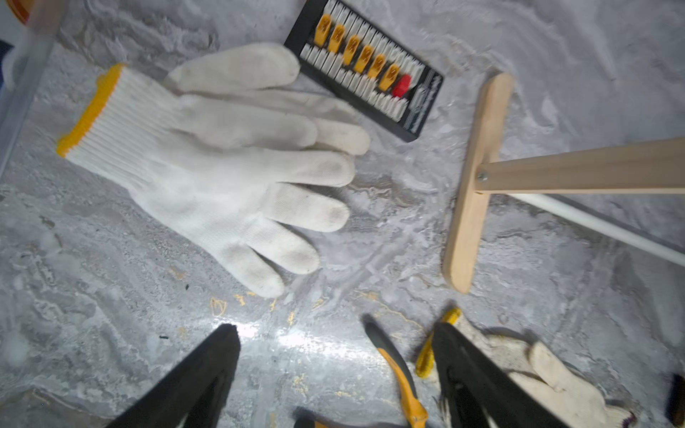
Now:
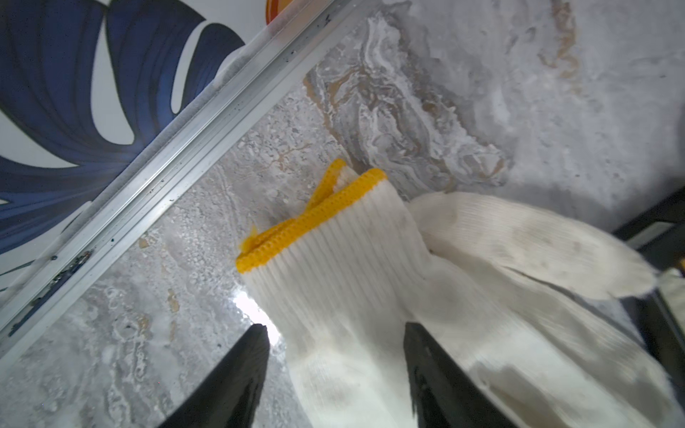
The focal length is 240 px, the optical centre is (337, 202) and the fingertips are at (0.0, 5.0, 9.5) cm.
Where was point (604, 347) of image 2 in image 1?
[310, 103]
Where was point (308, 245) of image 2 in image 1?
[101, 125]
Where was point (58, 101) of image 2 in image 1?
out of view
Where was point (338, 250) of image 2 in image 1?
[120, 118]
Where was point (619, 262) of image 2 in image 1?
[283, 54]
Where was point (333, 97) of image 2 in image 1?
[84, 43]
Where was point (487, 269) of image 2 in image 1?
[228, 95]
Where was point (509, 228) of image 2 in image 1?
[224, 66]
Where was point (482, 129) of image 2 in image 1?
[189, 22]
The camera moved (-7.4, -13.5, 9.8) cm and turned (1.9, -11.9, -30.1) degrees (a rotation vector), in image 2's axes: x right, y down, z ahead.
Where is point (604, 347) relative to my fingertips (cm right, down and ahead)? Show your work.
In image 1: (310, 103)
Lens distortion: small, but non-square pixels can throw off triangulation
Depth ≈ 11.7 cm
Right of the camera ≈ 13.0 cm
Down from the camera ≈ 6.7 cm
From the fingertips = (right, down, depth) - fingertips = (13.0, 6.7, 11.7) - (0.0, 5.0, 9.5) = (13.0, 1.7, 2.2) cm
Is that point where the fingertips would close? no
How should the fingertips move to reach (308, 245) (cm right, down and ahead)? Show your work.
In image 1: (101, 125)
Lens distortion: small
With the camera's turn undone = (101, 125) rotated by (-1.9, 11.9, 30.1) degrees = (239, 63)
Shift in y = 63 - 245 = -182 px
Pixels from centre = 63 - 202 = -139 px
Depth = (focal length × move down - pixels from centre × move ahead) / shift = (240 × (-13.5) - (-139) × 9.8) / (-182) = (-3240 - (-1362.2)) / (-182) = -1877.8 / (-182) = 10.3 cm
Right of the camera ≈ -1.3 cm
Down from the camera ≈ 1.7 cm
From the fingertips = (right, down, depth) - fingertips = (-1.3, 1.7, 10.3) - (0.0, 5.0, 9.5) = (-1.3, -3.3, 0.8) cm
Is that point where the fingertips would close? no
